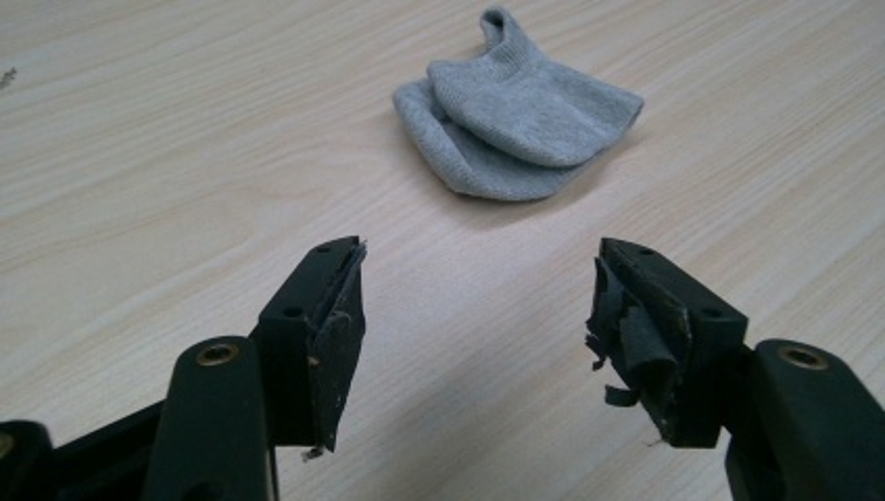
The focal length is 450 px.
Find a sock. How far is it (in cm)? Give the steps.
Pixel: (476, 170)
Opposite edges: (397, 111), (549, 194)
Apparent span = √((549 − 397)² + (194 − 111)²) = 173 px
Real span ≈ 6.5 cm
Distance = focal length × real span ÷ apparent span = 450 × 6.5 ÷ 173 = 16.9 cm
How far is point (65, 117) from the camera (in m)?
0.20
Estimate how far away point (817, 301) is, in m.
0.15
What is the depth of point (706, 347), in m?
0.07
